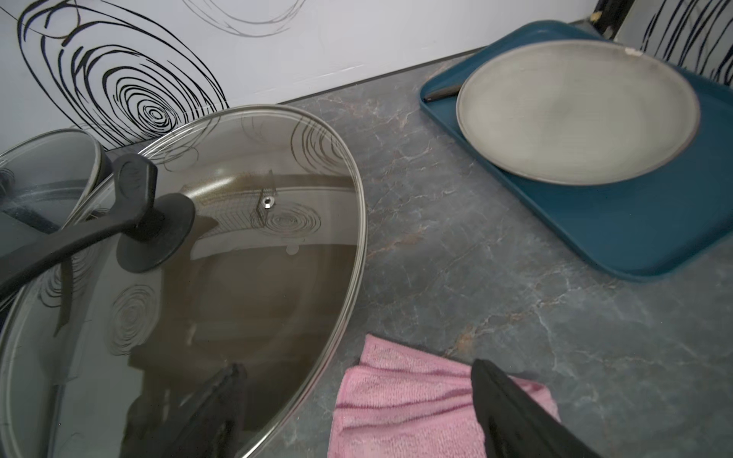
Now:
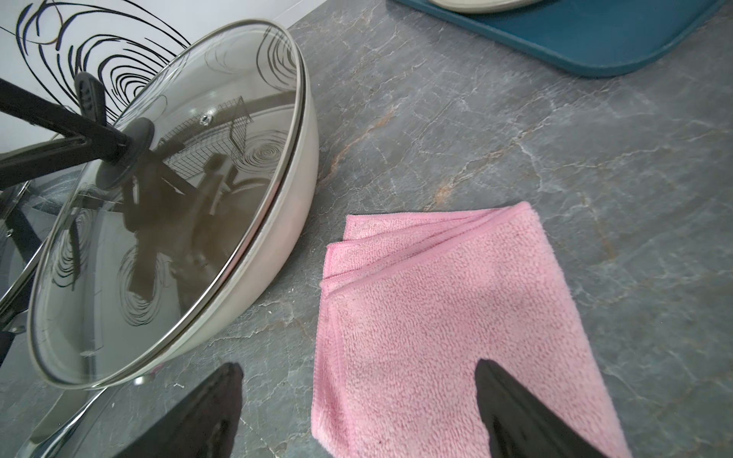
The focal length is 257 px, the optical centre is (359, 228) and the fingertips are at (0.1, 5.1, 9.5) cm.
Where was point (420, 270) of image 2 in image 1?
[443, 432]
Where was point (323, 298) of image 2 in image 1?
[336, 431]
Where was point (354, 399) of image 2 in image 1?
out of view
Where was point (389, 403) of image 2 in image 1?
out of view
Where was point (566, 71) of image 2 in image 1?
[581, 256]
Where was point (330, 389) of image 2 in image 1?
out of view
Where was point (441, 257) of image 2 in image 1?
[464, 422]
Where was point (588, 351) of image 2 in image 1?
out of view
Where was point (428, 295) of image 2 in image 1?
out of view
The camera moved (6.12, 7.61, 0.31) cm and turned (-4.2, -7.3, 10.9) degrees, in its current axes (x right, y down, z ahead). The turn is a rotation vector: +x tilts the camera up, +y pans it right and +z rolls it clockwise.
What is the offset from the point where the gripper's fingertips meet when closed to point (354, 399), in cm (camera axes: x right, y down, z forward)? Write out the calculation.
Match in image 1: out of view, so can't triangulate
Estimated depth ≈ 16.1 cm
Right of the camera ≈ -0.3 cm
Down from the camera ≈ 10.0 cm
From the fingertips = (right, down, depth) - fingertips = (-0.3, 10.0, 16.1) - (0.1, 5.1, 9.5) = (-0.4, 4.9, 6.6) cm
Would closing now pinch that exact spot? no
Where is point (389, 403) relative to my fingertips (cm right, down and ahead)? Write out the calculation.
Match in image 1: out of view, so can't triangulate
Estimated depth ≈ 15.2 cm
Right of the camera ≈ 1.8 cm
Down from the camera ≈ 9.7 cm
From the fingertips = (right, down, depth) - fingertips = (1.8, 9.7, 15.2) - (0.1, 5.1, 9.5) = (1.7, 4.6, 5.7) cm
Would closing now pinch that exact spot? no
